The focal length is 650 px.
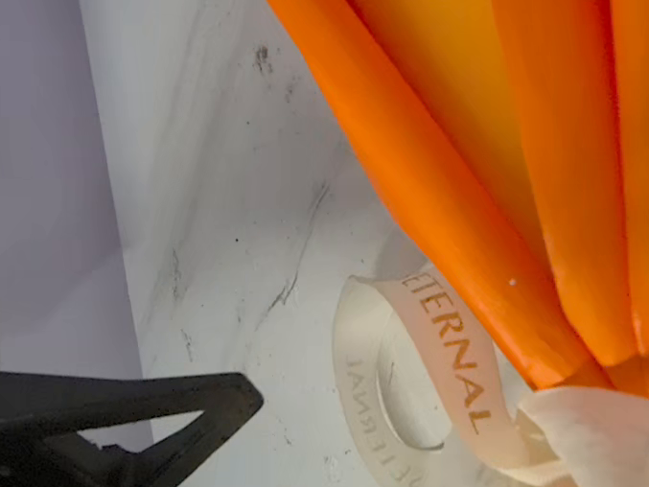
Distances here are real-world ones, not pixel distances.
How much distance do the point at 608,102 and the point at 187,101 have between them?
408mm

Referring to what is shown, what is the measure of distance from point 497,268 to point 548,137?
3.5 cm

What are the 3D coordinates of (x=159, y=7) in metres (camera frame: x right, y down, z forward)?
(-0.119, -0.170, 0.518)

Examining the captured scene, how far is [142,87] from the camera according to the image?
592 mm

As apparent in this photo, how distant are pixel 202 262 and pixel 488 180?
1.271 feet

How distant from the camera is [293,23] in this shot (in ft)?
0.537

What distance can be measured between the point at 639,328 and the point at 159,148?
49.2 centimetres

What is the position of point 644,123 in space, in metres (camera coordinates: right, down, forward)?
(0.062, -0.022, 0.115)

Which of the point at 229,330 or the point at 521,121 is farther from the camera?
the point at 229,330

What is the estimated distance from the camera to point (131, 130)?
632 mm

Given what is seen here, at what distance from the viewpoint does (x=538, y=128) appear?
0.122 meters

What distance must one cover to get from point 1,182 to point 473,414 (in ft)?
2.233

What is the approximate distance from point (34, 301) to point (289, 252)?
457mm

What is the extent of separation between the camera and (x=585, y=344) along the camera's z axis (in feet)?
0.456

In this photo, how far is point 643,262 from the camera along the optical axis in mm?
121

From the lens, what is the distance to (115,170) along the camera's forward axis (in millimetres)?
707

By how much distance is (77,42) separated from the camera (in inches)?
30.81

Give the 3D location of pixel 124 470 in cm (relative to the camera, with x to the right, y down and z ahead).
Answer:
(-6.3, 7.0, 23.5)

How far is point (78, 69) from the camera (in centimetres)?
77.9
